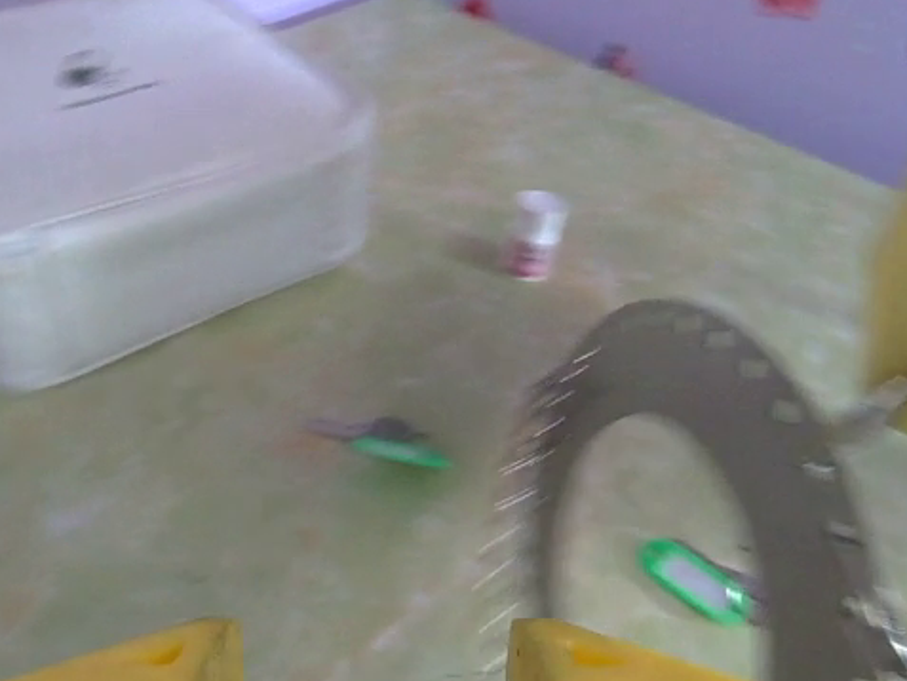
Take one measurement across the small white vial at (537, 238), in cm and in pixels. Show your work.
Physical span: about 5.5 cm
Opposite edges: (532, 280), (543, 191)
Span in the image = sqrt((543 - 532)^2 + (280 - 191)^2) = 90 px
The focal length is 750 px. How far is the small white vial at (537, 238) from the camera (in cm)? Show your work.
Depth = focal length * physical span / span in the image = 750 * 5.5 / 90 = 45.8 cm
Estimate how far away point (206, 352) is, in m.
0.403
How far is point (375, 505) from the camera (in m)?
0.347
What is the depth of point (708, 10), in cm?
66.8
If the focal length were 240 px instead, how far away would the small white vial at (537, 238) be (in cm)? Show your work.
Depth = focal length * physical span / span in the image = 240 * 5.5 / 90 = 14.7 cm
